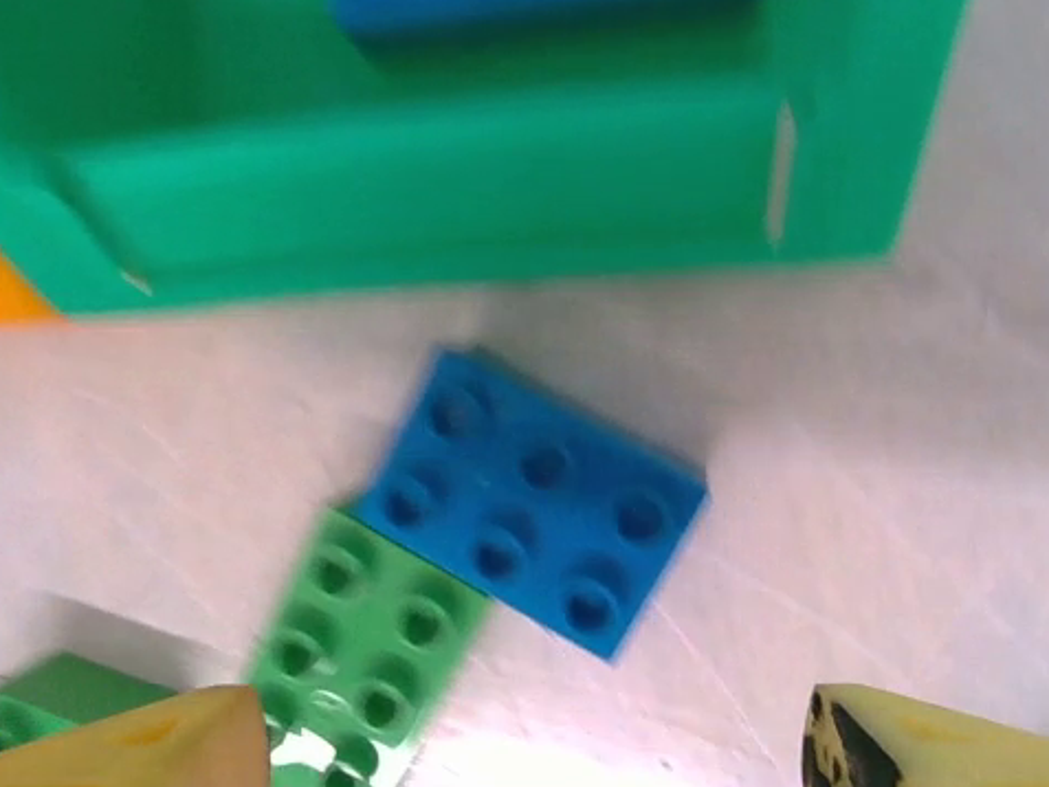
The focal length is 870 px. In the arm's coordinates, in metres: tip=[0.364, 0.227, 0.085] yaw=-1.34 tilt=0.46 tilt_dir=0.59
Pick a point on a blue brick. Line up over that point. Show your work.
Blue brick: at (535, 502)
Going straight down, the gripper lands at: (578, 622)
Error right in the picture ≈ -0.007 m
Error up in the picture ≈ 0.018 m
Picture right, in the arm's axes = (cos(yaw), sin(yaw)) = (cos(-1.34), sin(-1.34)) = (0.229, -0.973)
Picture up, in the arm's axes = (-sin(yaw), cos(yaw)) = (0.973, 0.229)
Move = error right · picture right + error up · picture up = -0.007 · (0.229, -0.973) + 0.018 · (0.973, 0.229) = (0.016, 0.011) m
Target = tip + move = (0.364, 0.227) + (0.016, 0.011) = (0.380, 0.238) m
Distance to move = √(0.016² + 0.011²) = 0.019 m
Lined up to begin with (within 0.02 m)? 0.019 < 0.02, so yes
